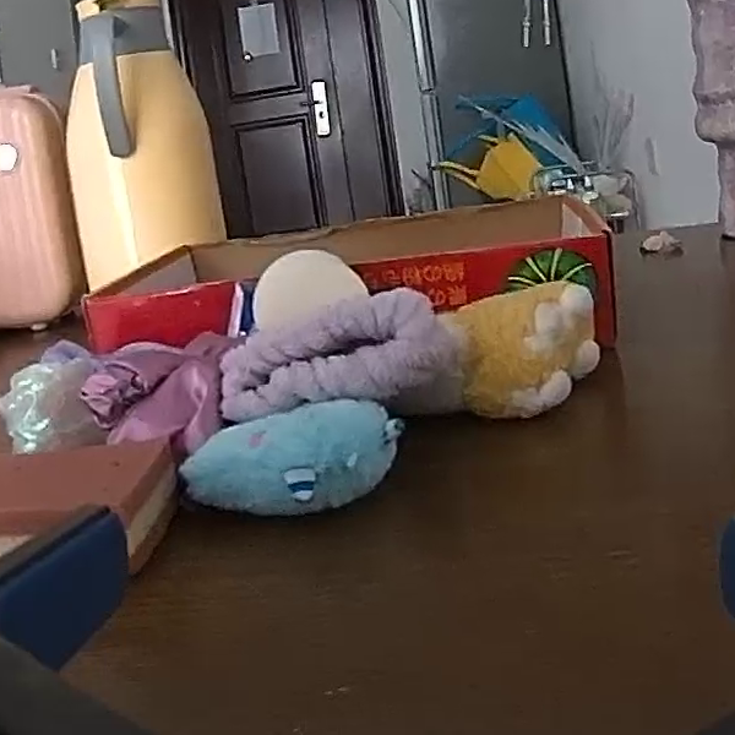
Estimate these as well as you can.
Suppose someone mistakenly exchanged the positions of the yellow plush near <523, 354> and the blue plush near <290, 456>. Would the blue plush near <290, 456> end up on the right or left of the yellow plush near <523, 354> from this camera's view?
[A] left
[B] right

B

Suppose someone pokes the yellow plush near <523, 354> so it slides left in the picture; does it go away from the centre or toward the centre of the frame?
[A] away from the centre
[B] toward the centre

B

